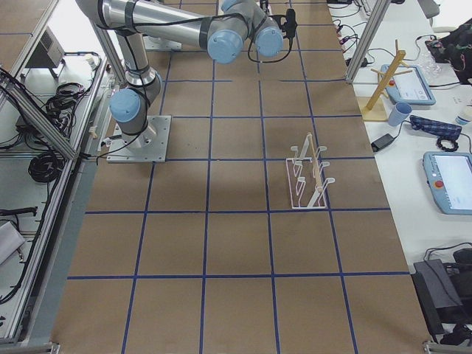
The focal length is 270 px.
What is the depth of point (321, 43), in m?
1.566
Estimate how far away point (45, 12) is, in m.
1.686
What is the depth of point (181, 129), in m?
1.260
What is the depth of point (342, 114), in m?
1.300
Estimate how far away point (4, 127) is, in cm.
209.2
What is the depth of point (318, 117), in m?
1.294
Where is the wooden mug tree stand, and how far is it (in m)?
(373, 108), 1.399 m
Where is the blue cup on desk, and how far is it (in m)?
(401, 110), 1.307 m
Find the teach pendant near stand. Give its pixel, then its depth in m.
(412, 88), 1.463 m
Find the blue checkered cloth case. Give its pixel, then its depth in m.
(432, 126), 1.306 m
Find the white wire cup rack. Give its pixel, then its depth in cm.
(307, 184), 110.7 cm
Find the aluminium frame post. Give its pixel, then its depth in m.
(377, 14), 1.101 m
